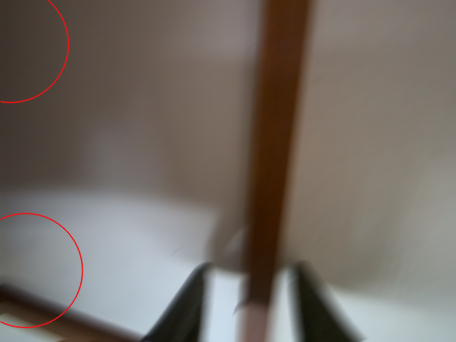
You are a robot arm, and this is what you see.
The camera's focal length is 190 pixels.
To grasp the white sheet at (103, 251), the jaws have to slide left.
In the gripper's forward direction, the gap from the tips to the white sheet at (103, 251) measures 0.9 in.
